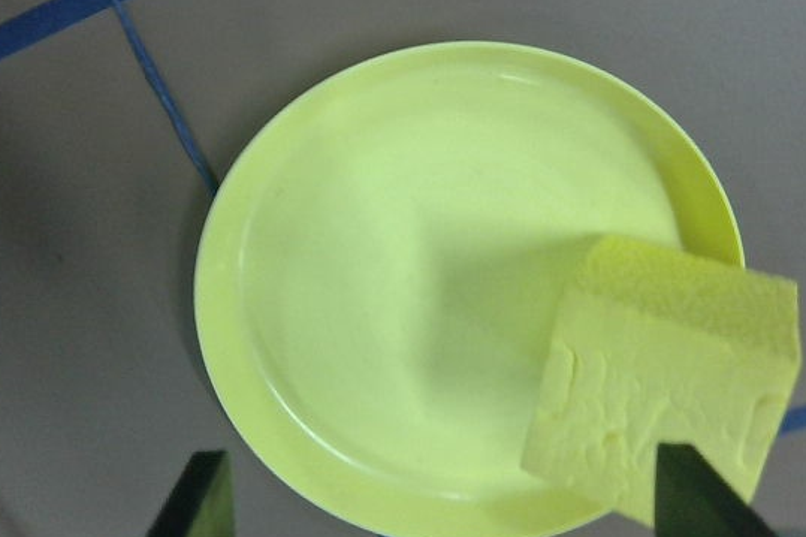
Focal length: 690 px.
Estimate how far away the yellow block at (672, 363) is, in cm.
21.3
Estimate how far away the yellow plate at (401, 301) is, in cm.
25.2
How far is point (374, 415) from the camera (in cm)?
26.8
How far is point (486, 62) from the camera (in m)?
0.226
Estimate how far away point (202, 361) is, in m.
0.272
